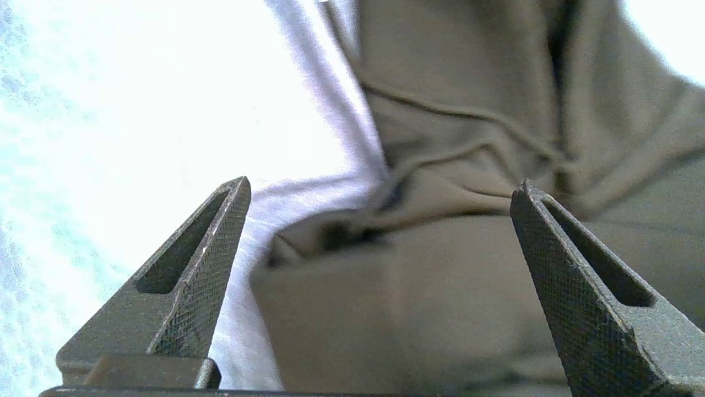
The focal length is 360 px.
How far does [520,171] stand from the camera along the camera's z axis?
21.3cm

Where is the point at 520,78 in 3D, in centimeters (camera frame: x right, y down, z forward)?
(10.5, -7.3, 22.0)

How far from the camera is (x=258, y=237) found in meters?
0.166

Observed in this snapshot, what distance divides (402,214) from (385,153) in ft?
0.117

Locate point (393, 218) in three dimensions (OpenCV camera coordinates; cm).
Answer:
(2.2, 1.1, 18.0)

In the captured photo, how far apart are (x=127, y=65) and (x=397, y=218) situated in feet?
0.461

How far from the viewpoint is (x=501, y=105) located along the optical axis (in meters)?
0.216

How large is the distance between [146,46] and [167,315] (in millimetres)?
139

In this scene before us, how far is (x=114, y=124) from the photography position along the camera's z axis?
0.155 metres

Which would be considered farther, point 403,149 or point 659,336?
point 403,149

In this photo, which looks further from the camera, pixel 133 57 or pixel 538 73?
pixel 538 73

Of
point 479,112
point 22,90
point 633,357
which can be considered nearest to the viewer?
point 633,357

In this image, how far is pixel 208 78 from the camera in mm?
170

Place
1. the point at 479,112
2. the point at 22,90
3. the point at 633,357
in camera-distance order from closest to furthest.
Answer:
the point at 633,357 → the point at 22,90 → the point at 479,112

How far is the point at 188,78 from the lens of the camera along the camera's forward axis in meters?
0.167

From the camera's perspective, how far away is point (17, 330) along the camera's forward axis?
0.131 meters

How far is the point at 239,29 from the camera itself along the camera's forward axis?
0.177 metres

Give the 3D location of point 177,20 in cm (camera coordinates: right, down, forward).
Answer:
(-7.8, -8.1, 16.5)

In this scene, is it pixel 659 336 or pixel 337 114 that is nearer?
pixel 659 336

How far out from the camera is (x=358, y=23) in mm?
199

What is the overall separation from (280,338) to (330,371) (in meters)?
0.028

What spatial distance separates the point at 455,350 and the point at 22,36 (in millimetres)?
237

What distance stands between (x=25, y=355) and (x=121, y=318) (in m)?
0.102
